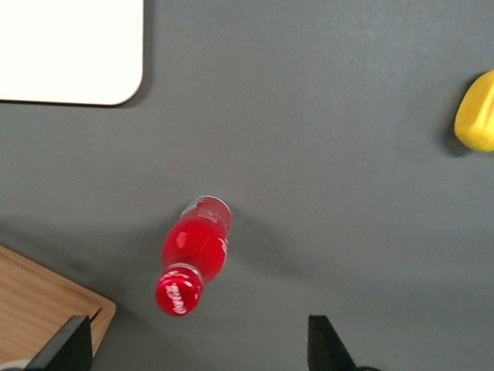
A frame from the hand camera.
What advance is still needed to bring the fingertips level with the bottle @ (193, 255)? Measure in metres. Just the number.
0.118

sideways offset the bottle @ (193, 255) vs gripper
Measure in metres. Just the number. Use signs: + is right.
-0.009

